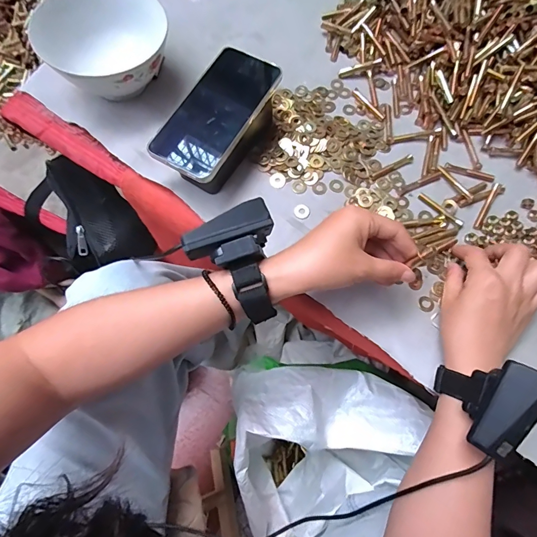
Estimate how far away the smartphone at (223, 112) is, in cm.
38.8
